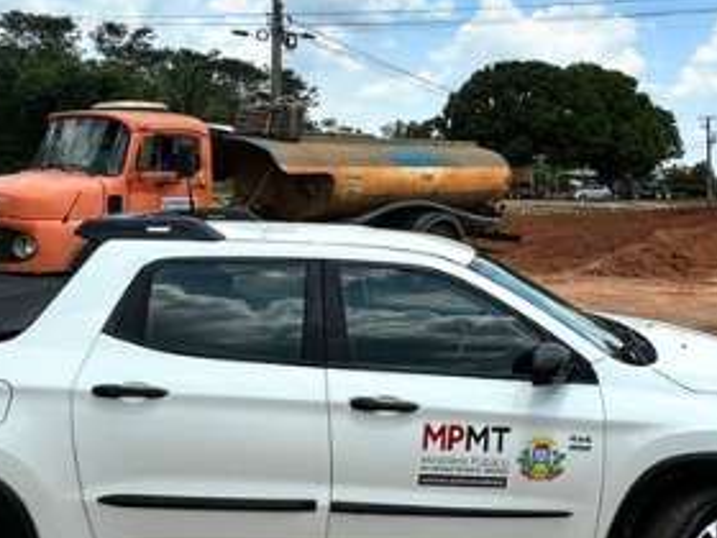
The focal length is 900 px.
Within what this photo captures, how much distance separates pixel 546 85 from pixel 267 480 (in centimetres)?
7271

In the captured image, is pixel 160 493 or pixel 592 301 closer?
pixel 160 493

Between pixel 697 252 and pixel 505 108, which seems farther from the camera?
pixel 505 108

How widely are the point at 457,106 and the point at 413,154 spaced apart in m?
62.7

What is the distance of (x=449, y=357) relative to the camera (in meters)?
3.27

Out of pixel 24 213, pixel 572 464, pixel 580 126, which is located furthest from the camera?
pixel 580 126

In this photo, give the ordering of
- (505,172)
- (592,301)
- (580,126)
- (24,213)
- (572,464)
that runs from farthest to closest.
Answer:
(580,126), (505,172), (592,301), (24,213), (572,464)

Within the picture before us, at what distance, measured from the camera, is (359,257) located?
133 inches

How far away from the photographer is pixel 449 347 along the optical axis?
10.8ft

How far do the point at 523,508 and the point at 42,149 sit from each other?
31.2ft

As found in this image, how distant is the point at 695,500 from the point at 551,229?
71.6 feet

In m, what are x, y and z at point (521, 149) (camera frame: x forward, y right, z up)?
(72.05, 13.56, 9.80)

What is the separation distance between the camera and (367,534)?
10.4ft

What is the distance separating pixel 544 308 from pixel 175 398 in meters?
1.37

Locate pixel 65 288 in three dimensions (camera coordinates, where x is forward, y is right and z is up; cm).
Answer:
(340, -99, -6)

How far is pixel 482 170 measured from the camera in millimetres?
15457

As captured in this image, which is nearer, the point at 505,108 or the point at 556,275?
the point at 556,275

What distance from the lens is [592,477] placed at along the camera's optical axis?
123 inches

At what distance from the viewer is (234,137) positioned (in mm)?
13994

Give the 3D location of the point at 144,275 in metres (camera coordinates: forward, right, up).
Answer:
(3.38, -0.73, -0.02)

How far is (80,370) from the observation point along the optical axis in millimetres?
3205

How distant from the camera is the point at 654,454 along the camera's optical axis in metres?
3.13

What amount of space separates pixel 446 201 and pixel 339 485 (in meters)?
12.2
